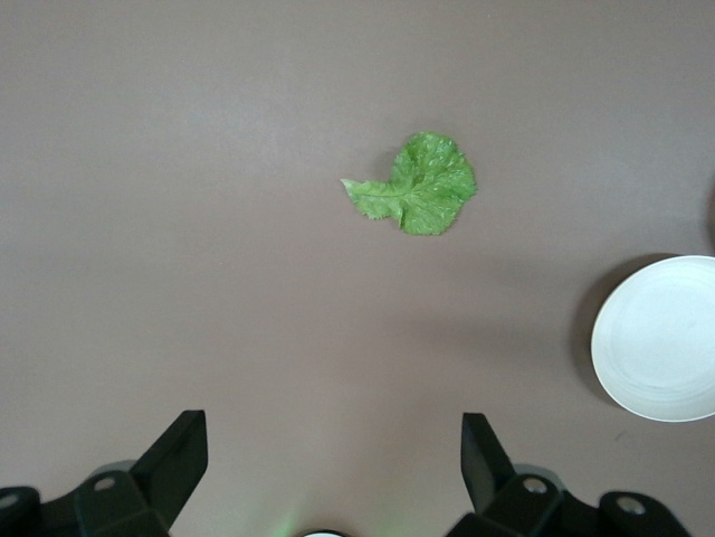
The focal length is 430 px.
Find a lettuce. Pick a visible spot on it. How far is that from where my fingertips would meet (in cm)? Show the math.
Where the fingertips would meet: pixel (333, 437), depth ~ 16.4 cm
Lettuce: pixel (430, 184), depth ~ 56.3 cm
Forward = object depth - fingertip depth = 56.3 - 16.4 = 39.9 cm
Right of the fingertips ~ 10.1 cm
Down from the fingertips ~ -17.8 cm
Distance = sqrt(forward**2 + right**2 + down**2) = sqrt(39.9**2 + 10.1**2 + (-17.8)**2) = 44.8 cm
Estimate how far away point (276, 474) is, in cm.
67.2
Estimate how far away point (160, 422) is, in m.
0.67
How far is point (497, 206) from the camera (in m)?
0.57
